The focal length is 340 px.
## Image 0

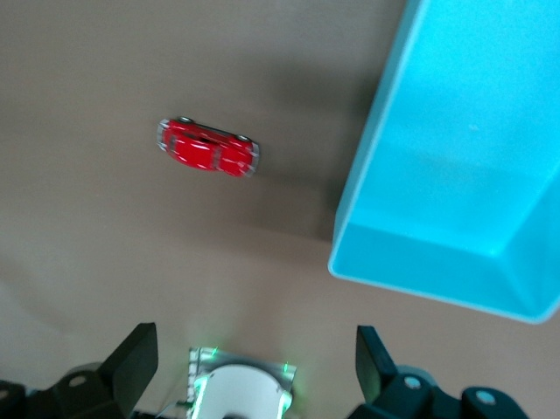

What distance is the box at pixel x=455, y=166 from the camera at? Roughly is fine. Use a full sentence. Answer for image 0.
From where the picture was taken, the box at pixel x=455, y=166 is about 387 millimeters away.
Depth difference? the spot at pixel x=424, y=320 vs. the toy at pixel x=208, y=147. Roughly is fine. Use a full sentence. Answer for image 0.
The front-to-back separation from the toy at pixel x=208, y=147 back to the spot at pixel x=424, y=320 is 145 millimeters.
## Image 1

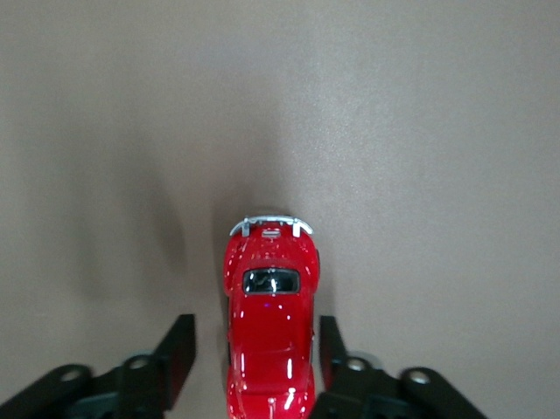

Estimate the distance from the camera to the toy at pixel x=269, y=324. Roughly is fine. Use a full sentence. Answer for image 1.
The toy at pixel x=269, y=324 lies at roughly 137 millimeters from the camera.
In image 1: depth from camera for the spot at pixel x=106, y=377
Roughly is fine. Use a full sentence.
The range from the camera to the spot at pixel x=106, y=377 is 114 millimeters.
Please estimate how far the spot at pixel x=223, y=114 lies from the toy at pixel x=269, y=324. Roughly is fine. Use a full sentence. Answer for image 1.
The segment joining the spot at pixel x=223, y=114 and the toy at pixel x=269, y=324 has a length of 99 millimeters.
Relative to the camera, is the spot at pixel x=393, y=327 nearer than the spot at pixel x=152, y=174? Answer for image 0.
Nope
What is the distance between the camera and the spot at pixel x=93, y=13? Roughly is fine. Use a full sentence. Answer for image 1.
The camera sees the spot at pixel x=93, y=13 at a depth of 154 millimeters.
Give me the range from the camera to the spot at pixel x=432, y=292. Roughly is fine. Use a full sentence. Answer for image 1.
The scene depth at the spot at pixel x=432, y=292 is 183 millimeters.
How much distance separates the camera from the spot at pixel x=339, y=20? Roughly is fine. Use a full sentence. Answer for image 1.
Along the camera's viewing axis, the spot at pixel x=339, y=20 is 160 millimeters out.
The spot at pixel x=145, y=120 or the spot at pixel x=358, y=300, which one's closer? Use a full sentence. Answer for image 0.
In the depth comparison of the spot at pixel x=358, y=300 and the spot at pixel x=145, y=120, the closer one is the spot at pixel x=145, y=120.
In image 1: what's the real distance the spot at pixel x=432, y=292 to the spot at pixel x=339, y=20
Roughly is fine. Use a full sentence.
The vector from the spot at pixel x=432, y=292 to the spot at pixel x=339, y=20 has a length of 147 millimeters.
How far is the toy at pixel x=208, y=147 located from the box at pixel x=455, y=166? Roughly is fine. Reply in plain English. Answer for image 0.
Straight-line distance, the toy at pixel x=208, y=147 to the box at pixel x=455, y=166: 281 millimeters.
